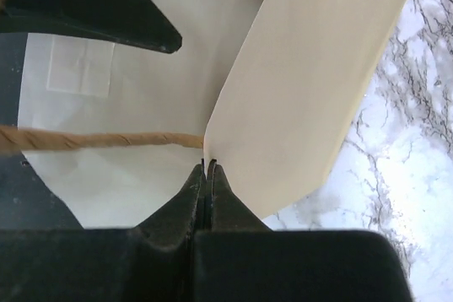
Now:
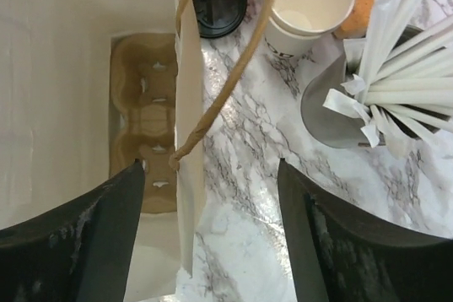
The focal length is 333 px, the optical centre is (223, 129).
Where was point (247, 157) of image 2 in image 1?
[452, 71]
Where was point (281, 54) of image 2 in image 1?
out of view
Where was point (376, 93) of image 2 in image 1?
out of view
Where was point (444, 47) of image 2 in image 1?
out of view
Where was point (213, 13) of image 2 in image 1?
out of view
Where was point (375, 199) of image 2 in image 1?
out of view
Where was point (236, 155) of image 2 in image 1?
[436, 68]
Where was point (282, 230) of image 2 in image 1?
out of view
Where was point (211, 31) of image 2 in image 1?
out of view
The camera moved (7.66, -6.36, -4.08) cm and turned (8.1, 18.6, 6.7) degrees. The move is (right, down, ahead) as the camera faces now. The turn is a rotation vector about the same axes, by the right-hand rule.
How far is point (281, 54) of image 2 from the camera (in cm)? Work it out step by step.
In image 1: out of view, so can't triangulate
Depth ≈ 42.7 cm
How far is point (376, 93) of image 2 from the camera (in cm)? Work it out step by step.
In image 1: out of view, so can't triangulate
Depth ≈ 32.1 cm
